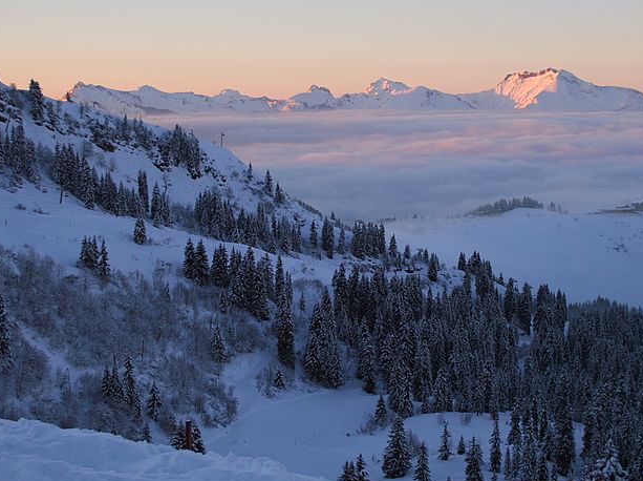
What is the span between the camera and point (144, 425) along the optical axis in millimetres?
68647

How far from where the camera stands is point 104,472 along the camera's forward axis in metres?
16.8

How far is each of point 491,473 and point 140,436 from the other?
1488 inches

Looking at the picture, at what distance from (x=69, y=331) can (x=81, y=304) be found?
5.34 metres

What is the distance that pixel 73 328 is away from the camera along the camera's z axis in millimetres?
77290

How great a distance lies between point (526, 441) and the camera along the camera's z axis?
190 feet

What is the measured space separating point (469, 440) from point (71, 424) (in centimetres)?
4498

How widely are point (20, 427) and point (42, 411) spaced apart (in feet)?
160

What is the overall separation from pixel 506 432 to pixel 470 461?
20.3 metres

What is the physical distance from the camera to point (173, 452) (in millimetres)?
19285

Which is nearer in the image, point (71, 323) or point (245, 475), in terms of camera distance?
point (245, 475)

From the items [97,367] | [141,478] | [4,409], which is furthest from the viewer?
[97,367]

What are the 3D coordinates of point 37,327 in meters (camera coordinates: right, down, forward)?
(-33.43, 10.21, 74.64)

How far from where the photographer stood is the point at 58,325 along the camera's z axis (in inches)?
3029

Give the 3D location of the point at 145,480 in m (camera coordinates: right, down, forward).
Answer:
(-4.55, 6.23, 16.31)

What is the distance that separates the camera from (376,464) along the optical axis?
66.5 meters

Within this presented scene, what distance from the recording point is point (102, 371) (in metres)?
73.3

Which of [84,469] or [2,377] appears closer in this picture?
[84,469]

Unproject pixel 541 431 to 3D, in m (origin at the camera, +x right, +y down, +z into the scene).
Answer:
(28.32, 24.44, 77.86)

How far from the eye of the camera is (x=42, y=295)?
258 feet

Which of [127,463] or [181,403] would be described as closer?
[127,463]

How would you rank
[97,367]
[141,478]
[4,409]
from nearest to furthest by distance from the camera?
1. [141,478]
2. [4,409]
3. [97,367]

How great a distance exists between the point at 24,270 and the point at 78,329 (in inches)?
444
